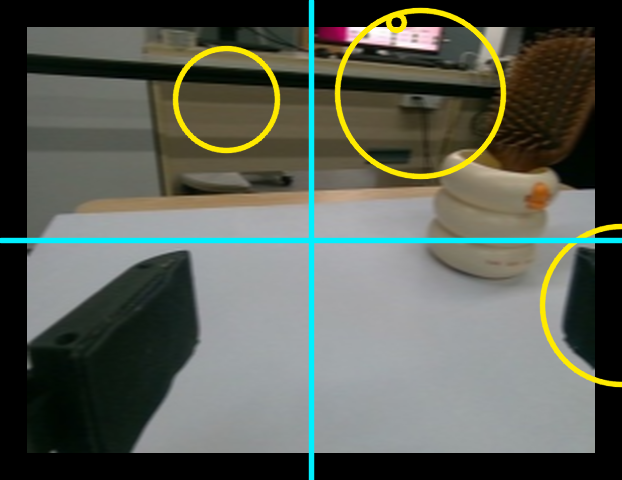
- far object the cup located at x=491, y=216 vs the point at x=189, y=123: The point at x=189, y=123.
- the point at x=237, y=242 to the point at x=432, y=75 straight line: 131 cm.
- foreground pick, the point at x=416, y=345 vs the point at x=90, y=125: The point at x=416, y=345.
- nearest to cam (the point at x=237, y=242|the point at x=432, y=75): The point at x=237, y=242.
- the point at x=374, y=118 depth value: 155 cm.
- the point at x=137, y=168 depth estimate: 136 cm.
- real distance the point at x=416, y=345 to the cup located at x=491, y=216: 13 cm.
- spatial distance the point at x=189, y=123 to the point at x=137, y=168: 23 cm.
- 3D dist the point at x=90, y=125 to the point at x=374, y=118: 100 cm.
